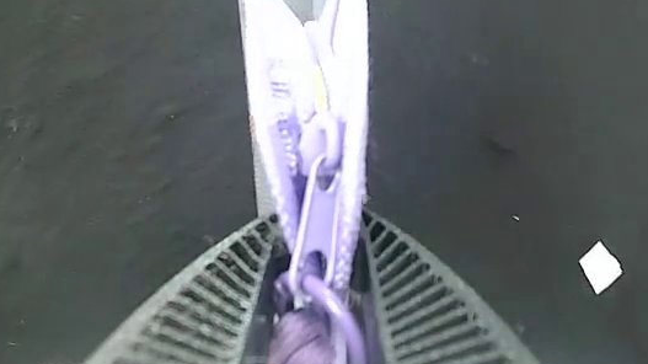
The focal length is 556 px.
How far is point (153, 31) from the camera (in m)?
0.361
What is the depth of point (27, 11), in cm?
35.6
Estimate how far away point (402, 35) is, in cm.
38.0
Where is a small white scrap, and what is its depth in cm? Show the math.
Pixel: (600, 268)
Edge pixels: (585, 279), (614, 254)
Size in the image = √((614 − 585)² + (279 − 254)²) = 38 px
Real size ≈ 2.5 cm
Depth = focal length × real size / size in the image = 556 × 2.5 / 38 = 36.6 cm
